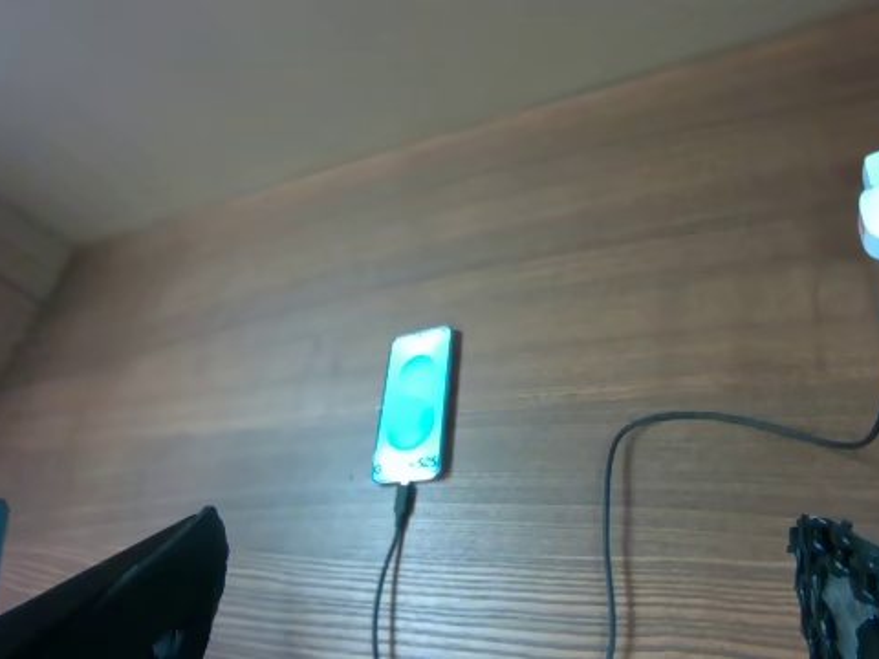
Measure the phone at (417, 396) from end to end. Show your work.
Real size ≈ 14.5 cm
Endpoints: (407, 482), (426, 329)
Size in pixels = √((426 - 407)² + (482 - 329)²) = 154 px
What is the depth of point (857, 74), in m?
0.529
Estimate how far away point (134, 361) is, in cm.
76.1
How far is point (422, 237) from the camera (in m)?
0.655
